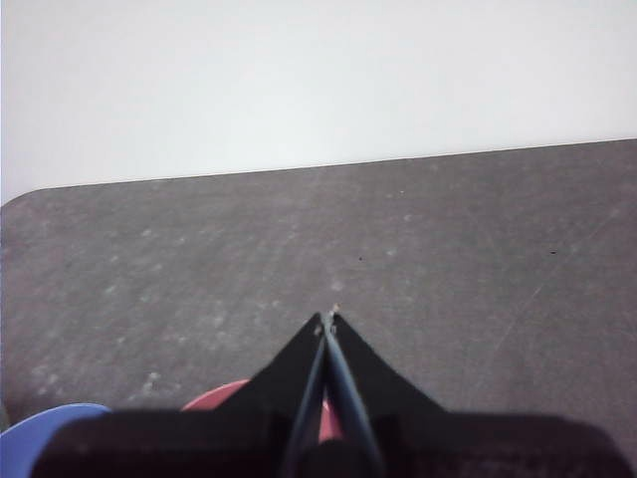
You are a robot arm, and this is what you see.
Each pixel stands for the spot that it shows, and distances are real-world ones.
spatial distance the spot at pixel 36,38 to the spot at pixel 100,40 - 12.5 centimetres.
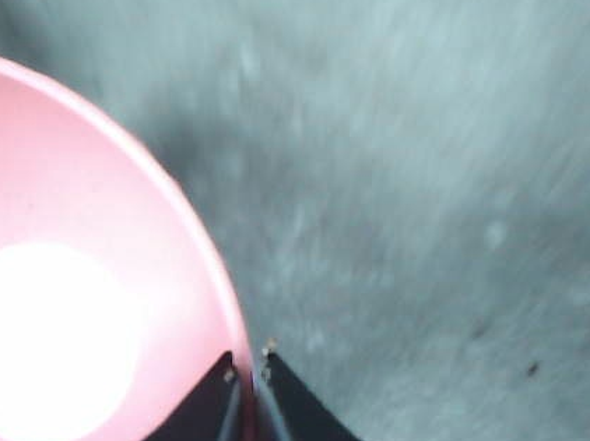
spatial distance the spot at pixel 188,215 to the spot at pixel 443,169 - 16.5 centimetres.
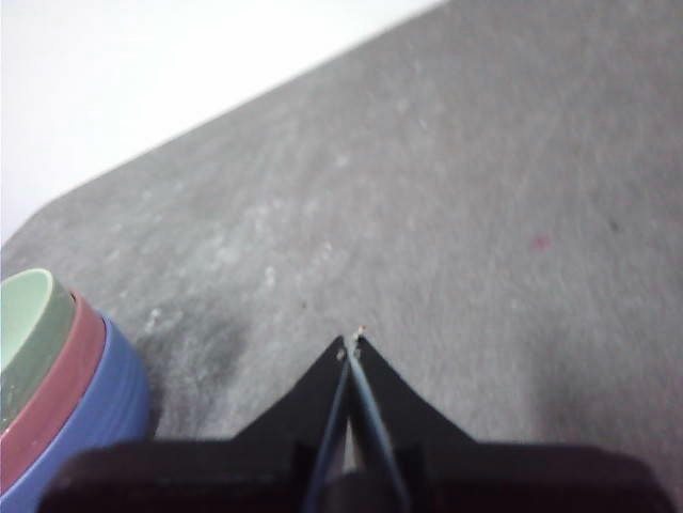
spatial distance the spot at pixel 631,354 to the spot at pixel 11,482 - 27.9 centimetres.
